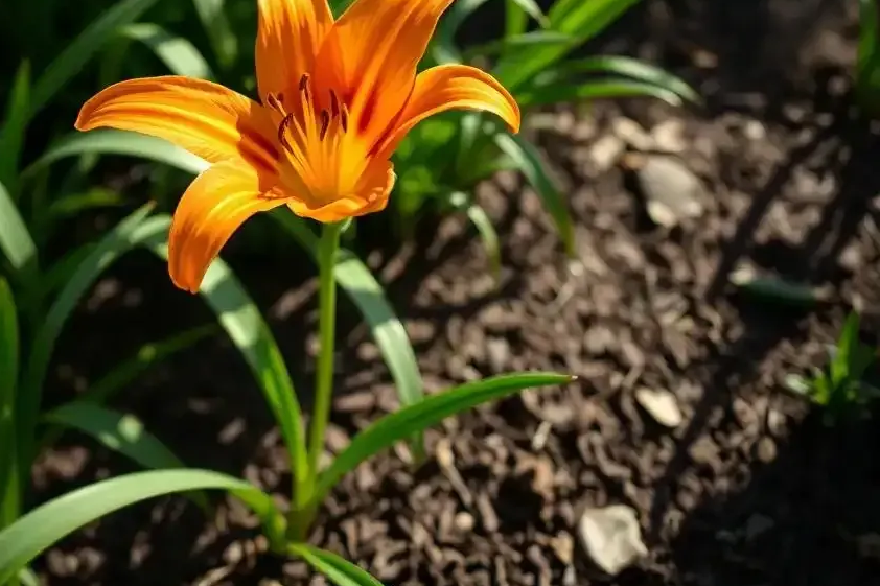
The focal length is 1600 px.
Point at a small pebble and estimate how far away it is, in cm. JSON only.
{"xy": [611, 538], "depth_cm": 54.1}
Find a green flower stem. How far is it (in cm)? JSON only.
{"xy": [321, 379], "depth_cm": 48.3}
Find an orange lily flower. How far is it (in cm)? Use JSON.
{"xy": [304, 109], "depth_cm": 43.5}
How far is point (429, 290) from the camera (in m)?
0.62
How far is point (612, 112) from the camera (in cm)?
70.3
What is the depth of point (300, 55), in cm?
43.5
